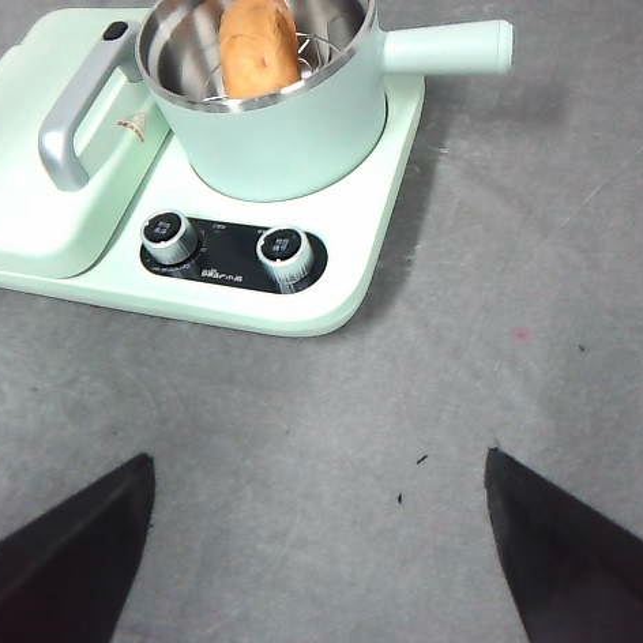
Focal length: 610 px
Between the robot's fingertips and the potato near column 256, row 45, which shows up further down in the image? the robot's fingertips
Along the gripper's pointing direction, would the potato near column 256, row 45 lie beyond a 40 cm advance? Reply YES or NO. NO
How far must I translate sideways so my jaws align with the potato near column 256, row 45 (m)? left 0.04
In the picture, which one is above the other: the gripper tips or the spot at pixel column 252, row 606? the gripper tips
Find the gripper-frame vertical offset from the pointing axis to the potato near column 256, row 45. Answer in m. up 0.10
